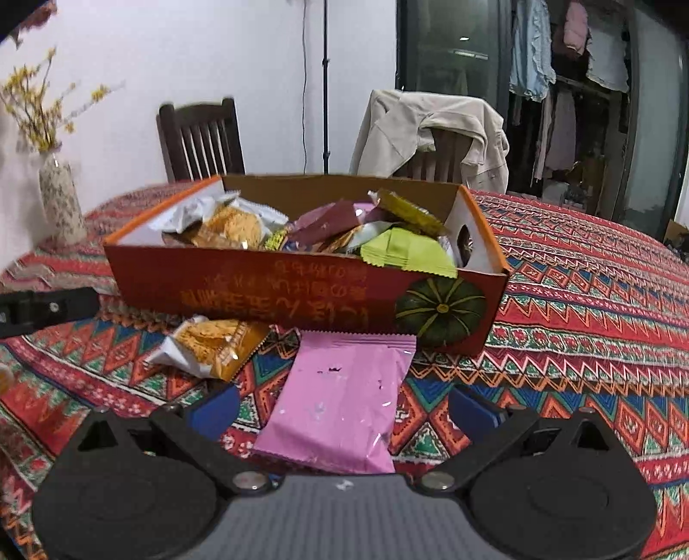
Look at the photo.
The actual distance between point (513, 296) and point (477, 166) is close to 92.4 cm.
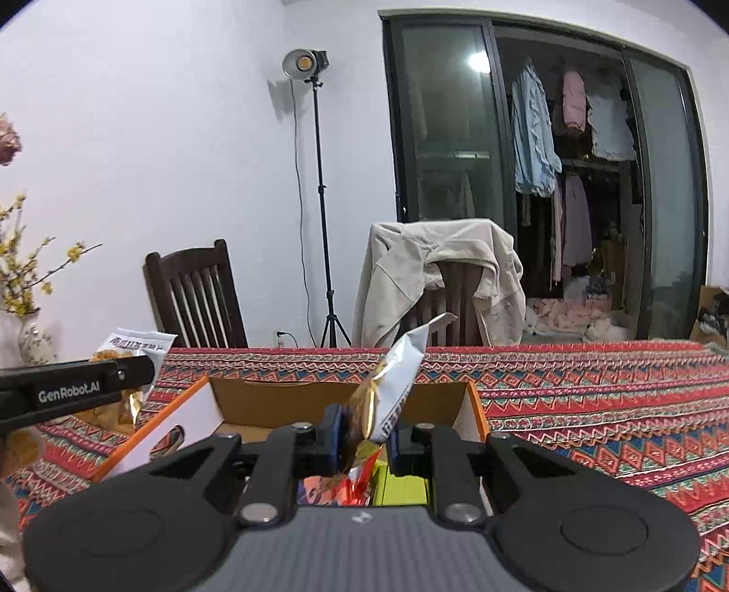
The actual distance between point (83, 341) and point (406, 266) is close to 98.0 cm.
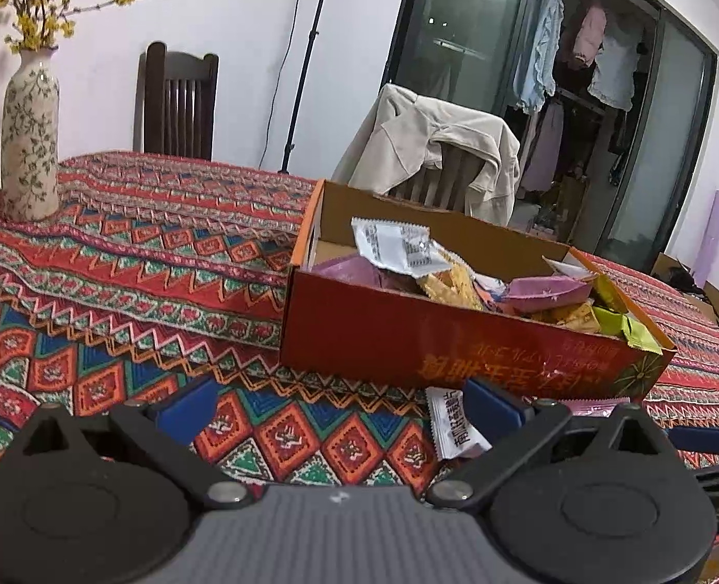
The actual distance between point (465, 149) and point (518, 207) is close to 274.4 cm.
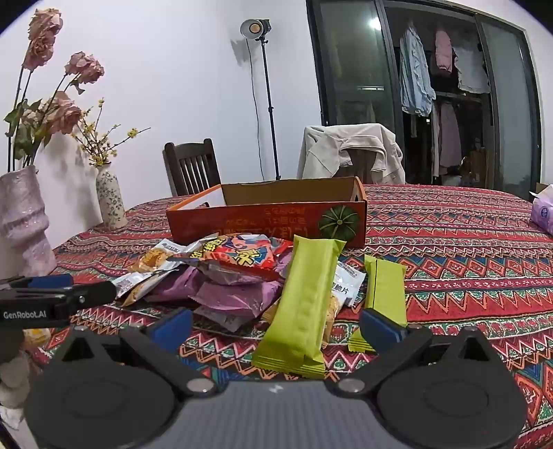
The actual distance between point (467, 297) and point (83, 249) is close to 75.7 cm.
